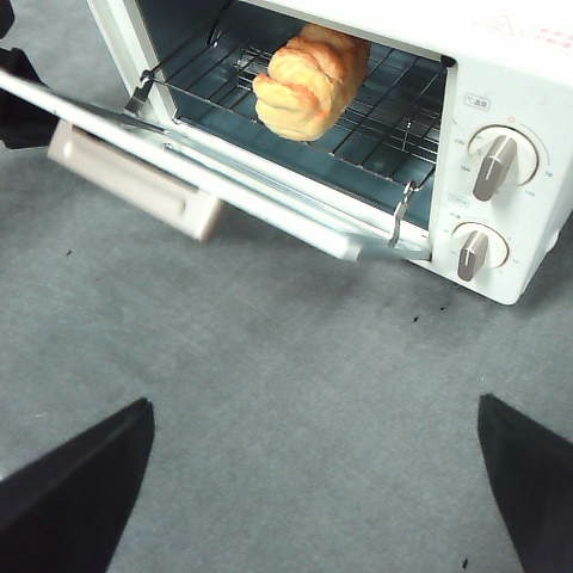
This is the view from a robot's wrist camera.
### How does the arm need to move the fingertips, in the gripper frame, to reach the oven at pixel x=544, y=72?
right: 10.0 centimetres; up: 7.3 centimetres; forward: 15.0 centimetres

